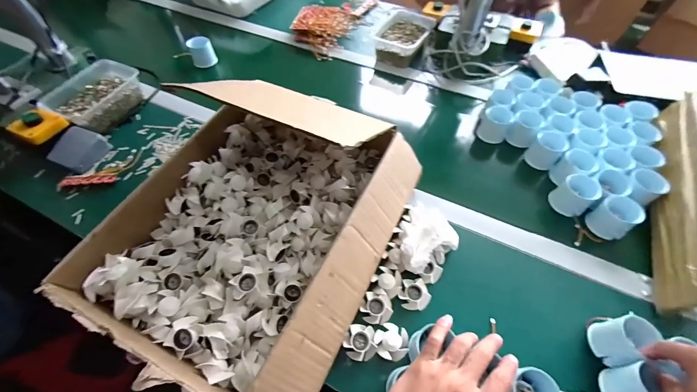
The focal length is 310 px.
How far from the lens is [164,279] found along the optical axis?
0.412 m

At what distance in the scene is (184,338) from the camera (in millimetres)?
369

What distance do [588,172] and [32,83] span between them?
1086 millimetres

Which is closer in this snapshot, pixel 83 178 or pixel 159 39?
pixel 83 178

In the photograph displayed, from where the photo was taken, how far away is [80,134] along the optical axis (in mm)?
607

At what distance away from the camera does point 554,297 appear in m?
0.491

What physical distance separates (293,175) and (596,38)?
8.832ft

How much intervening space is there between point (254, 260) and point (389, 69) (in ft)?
1.972

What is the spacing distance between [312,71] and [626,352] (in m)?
1.118

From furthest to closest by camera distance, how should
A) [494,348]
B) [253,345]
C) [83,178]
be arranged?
[83,178] → [253,345] → [494,348]

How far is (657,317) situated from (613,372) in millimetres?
143

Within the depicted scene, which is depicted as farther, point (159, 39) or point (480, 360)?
point (159, 39)

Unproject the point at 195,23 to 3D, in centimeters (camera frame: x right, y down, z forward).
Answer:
(-59.0, -66.4, 117.4)

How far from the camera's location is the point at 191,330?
0.365 meters

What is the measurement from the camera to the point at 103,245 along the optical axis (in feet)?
1.306

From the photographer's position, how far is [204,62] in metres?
0.780

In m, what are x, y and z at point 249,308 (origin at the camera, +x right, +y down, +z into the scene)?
(-0.134, 0.152, 0.412)

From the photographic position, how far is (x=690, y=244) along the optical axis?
16.61 inches

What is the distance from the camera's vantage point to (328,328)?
13.60 inches

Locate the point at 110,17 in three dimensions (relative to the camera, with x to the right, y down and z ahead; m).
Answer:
(-1.062, -0.793, 1.360)

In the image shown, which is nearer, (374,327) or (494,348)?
(494,348)

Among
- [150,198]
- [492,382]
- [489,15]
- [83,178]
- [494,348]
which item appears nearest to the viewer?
[492,382]

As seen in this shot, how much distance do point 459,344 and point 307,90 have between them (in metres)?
1.039
